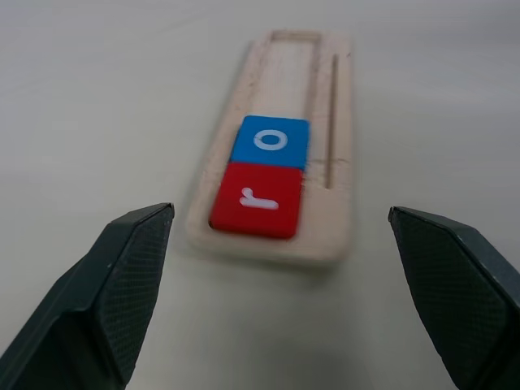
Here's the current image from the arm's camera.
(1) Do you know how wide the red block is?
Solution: roughly 3.1 cm
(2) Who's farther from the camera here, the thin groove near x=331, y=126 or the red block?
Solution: It's the thin groove.
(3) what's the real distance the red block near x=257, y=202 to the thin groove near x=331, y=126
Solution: About 6.4 cm.
